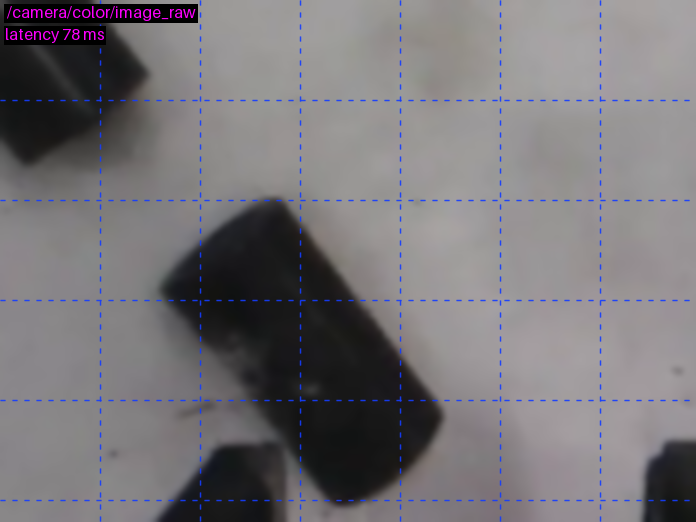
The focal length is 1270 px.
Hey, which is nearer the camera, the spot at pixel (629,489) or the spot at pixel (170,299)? The spot at pixel (629,489)
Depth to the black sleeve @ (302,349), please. Roughly 6.0in
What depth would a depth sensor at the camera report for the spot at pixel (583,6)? Roughly 6.3in
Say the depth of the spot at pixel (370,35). Roughly 6.3in
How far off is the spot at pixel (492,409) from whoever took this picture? Roughly 6.8in
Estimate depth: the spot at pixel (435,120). Roughly 6.4in
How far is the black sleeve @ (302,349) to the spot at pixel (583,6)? Roughly 2.2in
